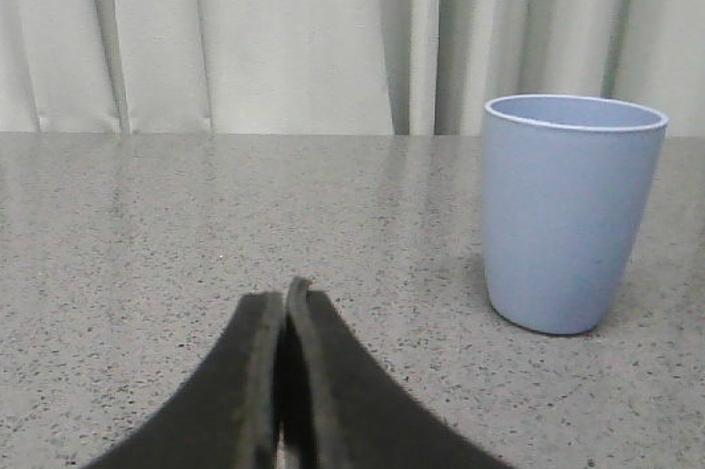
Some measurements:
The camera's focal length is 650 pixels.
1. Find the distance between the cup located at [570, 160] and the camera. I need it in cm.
~27.5 centimeters
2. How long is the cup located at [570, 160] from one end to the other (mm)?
~120 millimeters
